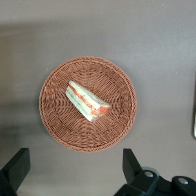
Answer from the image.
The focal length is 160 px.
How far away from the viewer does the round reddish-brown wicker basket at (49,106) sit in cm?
50.7cm
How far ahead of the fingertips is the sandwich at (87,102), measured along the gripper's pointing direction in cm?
26.1cm
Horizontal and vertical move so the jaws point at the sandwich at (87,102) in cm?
right: 0.9cm; up: 0.4cm
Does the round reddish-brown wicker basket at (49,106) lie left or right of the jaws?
left
